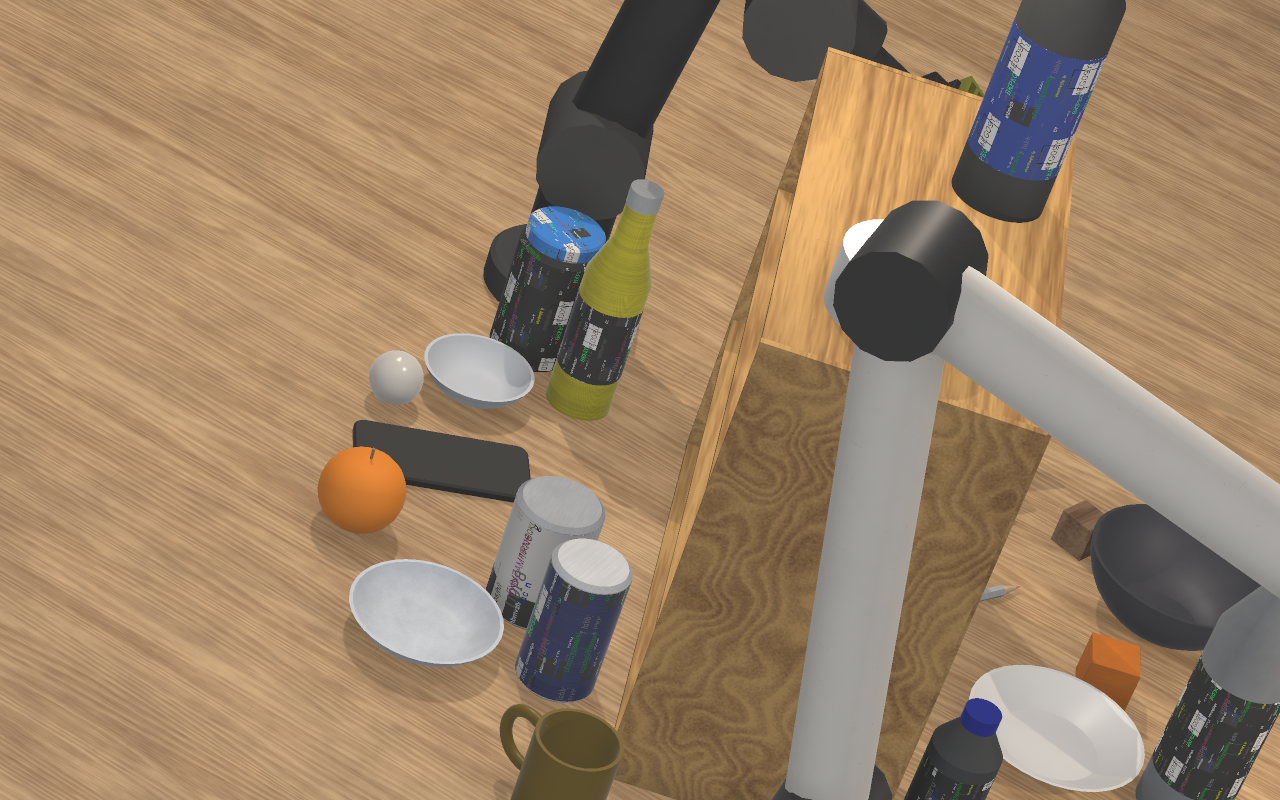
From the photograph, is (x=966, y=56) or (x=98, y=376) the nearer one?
(x=98, y=376)

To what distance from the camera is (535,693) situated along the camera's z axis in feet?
8.439

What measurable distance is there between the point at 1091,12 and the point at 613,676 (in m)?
0.657

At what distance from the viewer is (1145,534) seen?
294.0 cm

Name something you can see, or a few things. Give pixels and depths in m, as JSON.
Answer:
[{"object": "bottle", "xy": [607, 312], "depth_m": 2.839}, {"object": "plate", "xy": [1062, 728], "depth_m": 2.728}]

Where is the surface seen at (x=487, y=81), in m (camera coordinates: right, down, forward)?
(-0.158, -0.329, 3.352)

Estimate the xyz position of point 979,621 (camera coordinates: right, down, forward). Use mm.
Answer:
(296, 193, 2826)

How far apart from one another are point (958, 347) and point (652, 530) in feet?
2.703

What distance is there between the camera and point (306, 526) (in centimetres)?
267.1

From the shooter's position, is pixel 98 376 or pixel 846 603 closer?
pixel 846 603

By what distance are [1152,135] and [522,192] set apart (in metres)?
0.853

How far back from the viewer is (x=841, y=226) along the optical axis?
2455mm

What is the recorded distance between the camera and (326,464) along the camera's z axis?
8.748 ft

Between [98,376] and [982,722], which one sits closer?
[982,722]

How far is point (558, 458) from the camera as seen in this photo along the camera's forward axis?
2.847m

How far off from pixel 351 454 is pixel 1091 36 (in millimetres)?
693

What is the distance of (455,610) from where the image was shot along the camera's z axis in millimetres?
2626

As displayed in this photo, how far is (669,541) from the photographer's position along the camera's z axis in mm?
2783
